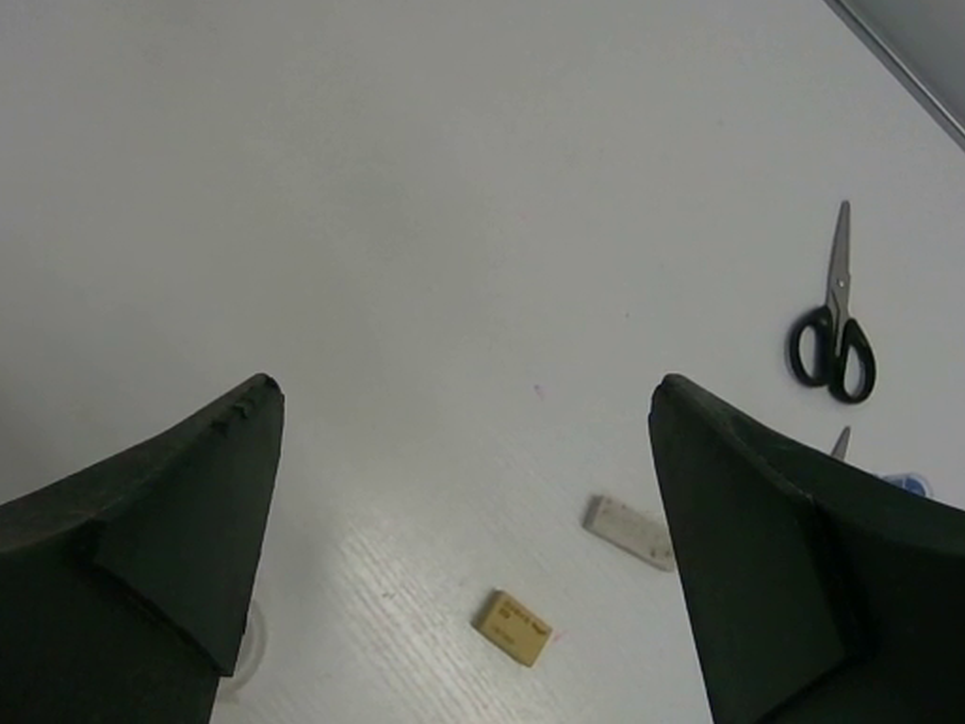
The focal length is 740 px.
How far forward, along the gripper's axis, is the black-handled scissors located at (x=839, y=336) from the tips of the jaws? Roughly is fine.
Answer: Around 9 inches forward.
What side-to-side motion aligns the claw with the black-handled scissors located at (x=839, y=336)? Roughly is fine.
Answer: Approximately 10 inches to the right.
